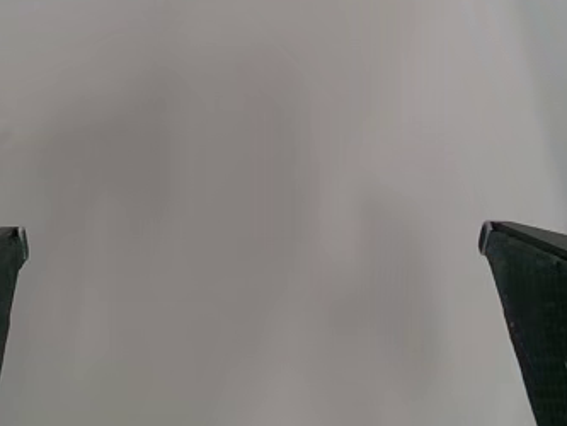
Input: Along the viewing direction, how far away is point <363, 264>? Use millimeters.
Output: Point <363, 264> sits about 170 millimeters away.
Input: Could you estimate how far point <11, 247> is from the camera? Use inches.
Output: It's 3.8 inches away.
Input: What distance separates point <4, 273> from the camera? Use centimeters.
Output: The camera is 9.2 centimeters from point <4, 273>.
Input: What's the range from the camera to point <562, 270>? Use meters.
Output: It's 0.085 meters away.
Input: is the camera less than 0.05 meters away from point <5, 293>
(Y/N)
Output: N
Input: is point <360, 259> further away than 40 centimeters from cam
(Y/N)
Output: N
